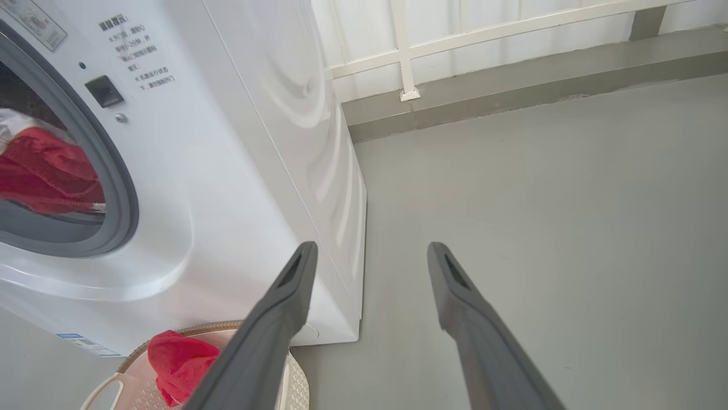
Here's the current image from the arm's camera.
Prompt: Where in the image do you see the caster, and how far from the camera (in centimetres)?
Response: This photo doesn't show any caster.

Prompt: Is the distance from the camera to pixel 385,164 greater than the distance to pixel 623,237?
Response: yes

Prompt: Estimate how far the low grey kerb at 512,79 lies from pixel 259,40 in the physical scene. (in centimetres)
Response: 110.7cm

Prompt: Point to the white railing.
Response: 512,31

